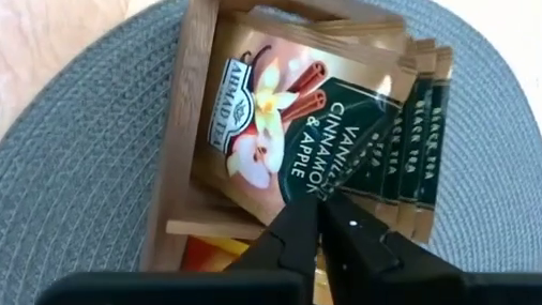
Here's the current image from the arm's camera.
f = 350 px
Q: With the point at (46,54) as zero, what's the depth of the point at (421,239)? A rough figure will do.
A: -2 cm.
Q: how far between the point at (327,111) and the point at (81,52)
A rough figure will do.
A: 10 cm.
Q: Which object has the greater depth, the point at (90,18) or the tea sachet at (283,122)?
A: The point at (90,18).
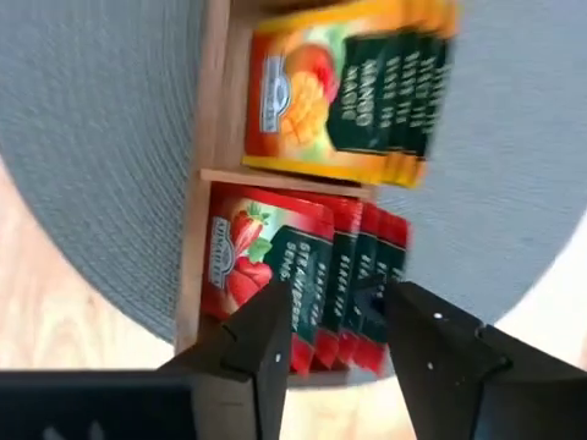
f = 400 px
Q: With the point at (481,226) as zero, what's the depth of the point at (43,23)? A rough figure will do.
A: -9 cm.
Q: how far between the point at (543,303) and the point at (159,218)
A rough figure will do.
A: 27 cm.
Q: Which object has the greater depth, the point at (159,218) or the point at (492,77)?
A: The point at (492,77).
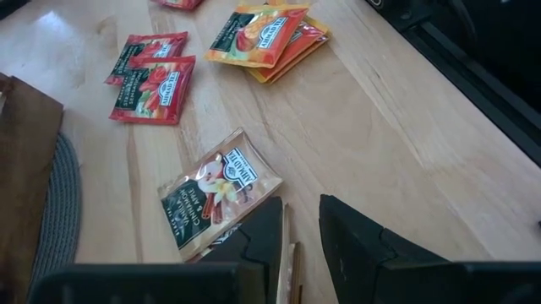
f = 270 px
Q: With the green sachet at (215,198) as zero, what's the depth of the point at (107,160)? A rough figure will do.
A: 6 cm.
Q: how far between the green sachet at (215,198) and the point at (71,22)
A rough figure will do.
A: 38 cm.
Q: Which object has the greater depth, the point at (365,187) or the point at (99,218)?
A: The point at (99,218).
